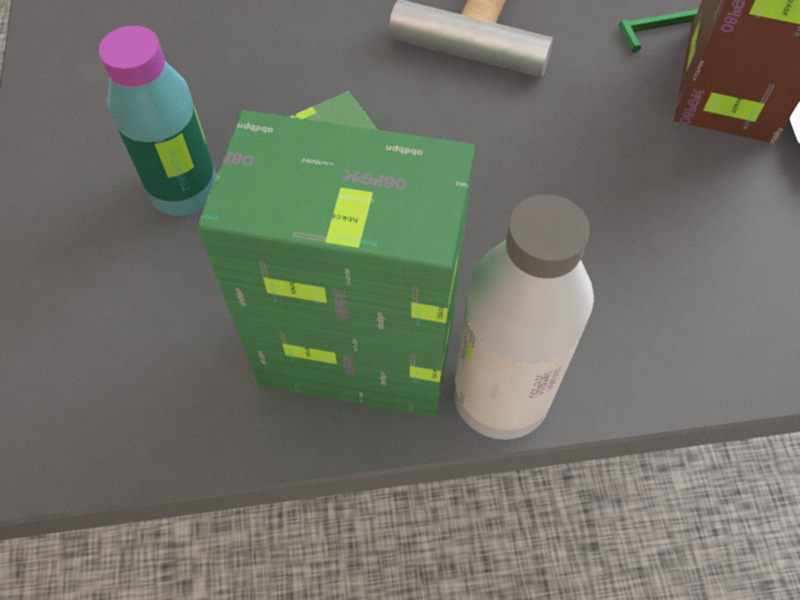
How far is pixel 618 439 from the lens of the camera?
0.434 m

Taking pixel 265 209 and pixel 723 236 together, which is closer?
pixel 265 209

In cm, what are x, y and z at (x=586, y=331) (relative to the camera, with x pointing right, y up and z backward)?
(10.7, -1.8, -46.5)

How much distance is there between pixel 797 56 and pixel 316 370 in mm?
331

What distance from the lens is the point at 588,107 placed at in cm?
54.7

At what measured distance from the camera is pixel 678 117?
536 mm

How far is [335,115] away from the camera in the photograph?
1.659ft

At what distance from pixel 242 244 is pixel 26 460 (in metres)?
0.205

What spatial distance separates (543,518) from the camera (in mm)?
1082

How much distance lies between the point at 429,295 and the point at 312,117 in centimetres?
22.3

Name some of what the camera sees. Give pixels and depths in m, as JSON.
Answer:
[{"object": "box", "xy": [340, 256], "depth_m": 0.310}]

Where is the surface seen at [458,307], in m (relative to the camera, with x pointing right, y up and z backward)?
(0.034, -0.004, -0.472)

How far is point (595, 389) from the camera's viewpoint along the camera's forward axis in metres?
0.447

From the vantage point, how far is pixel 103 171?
520 millimetres

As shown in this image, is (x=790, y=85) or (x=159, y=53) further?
(x=790, y=85)

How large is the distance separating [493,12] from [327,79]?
12.4 cm

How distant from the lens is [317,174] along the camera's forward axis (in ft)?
1.061

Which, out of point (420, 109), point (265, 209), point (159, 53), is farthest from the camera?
point (420, 109)
